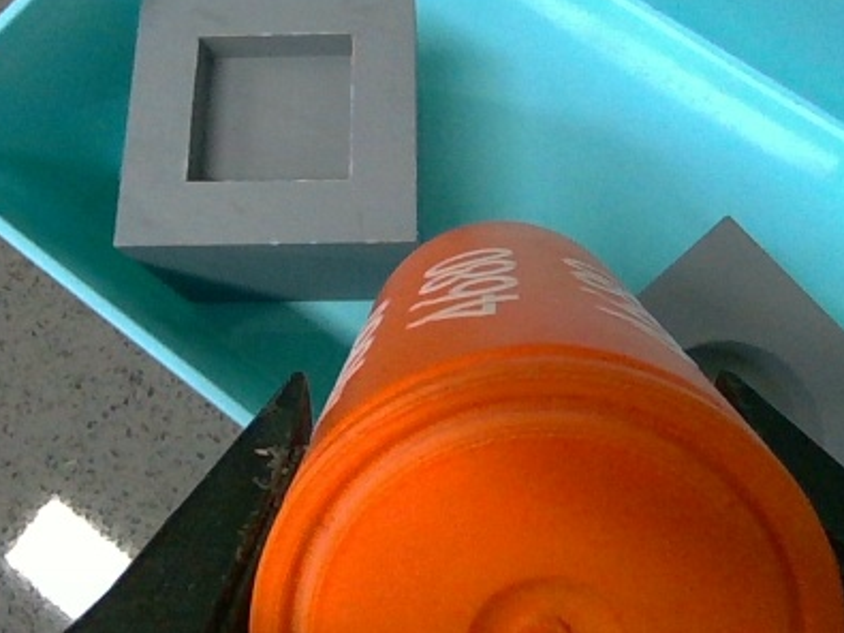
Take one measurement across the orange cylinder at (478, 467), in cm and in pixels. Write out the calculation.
Physical span ~ 3.7 cm
Opposite edges: (302, 467), (783, 467)
Span in pixels = 783 - 302 = 481 px
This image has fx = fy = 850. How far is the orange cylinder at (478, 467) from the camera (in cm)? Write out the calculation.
Depth = focal length * physical span / span in pixels = 850 * 3.7 / 481 = 6.5 cm
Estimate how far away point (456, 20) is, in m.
0.359
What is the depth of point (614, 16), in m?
0.358
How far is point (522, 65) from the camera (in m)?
0.352
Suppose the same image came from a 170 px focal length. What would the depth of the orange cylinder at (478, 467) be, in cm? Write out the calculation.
Depth = focal length * physical span / span in pixels = 170 * 3.7 / 481 = 1.3 cm
